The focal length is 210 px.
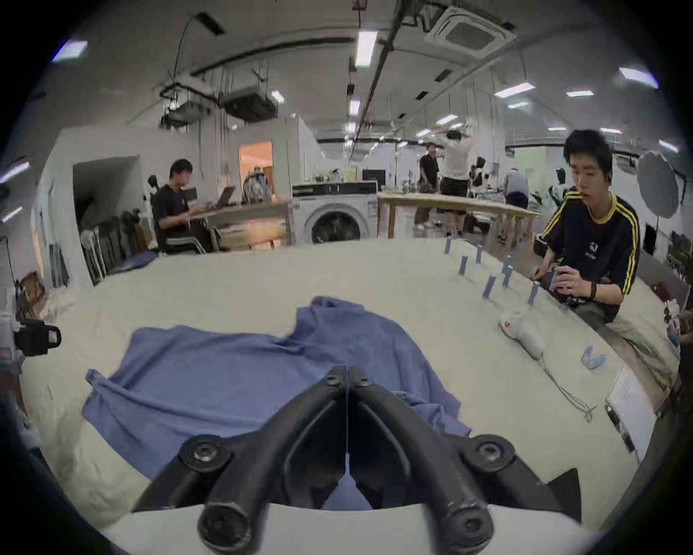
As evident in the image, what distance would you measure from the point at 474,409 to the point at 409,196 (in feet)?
4.857

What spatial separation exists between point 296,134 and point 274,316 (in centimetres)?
644.5

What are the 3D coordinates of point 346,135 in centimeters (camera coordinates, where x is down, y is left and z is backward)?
(-516.2, 0.2, -633.0)

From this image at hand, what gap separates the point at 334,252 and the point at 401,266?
0.283 metres

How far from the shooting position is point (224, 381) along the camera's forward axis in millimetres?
271

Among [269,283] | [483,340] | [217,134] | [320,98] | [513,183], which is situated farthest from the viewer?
[320,98]

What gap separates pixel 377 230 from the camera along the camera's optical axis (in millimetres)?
1449

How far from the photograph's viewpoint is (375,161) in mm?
6642

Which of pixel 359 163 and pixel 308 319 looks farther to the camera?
pixel 359 163

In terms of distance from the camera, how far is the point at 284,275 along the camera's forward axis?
635 mm

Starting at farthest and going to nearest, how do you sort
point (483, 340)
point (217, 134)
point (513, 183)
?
point (217, 134) > point (513, 183) > point (483, 340)

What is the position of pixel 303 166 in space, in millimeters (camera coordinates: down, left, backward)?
(-3482, 1350, -5765)

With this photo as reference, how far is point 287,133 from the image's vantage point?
16.382 feet

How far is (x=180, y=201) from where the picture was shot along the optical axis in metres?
1.376

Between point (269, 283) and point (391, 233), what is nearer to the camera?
point (269, 283)

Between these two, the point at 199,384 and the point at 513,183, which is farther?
the point at 513,183

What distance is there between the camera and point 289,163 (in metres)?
5.400

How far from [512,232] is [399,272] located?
12.778 ft

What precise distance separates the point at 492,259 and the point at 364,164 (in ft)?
23.748

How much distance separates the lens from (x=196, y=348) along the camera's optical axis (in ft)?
1.064

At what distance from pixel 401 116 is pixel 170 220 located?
313.13 inches

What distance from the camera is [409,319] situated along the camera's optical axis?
416 millimetres

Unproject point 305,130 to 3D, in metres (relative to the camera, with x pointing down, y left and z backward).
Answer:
(-4.832, 1.351, -5.533)
